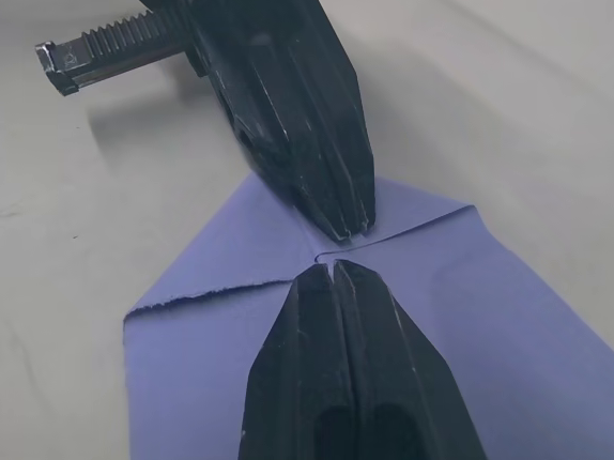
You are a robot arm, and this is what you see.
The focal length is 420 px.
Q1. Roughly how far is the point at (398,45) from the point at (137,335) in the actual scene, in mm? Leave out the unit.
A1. 149

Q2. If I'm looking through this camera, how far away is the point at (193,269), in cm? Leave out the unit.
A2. 10.5

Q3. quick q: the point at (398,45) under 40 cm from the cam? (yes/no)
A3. Yes.

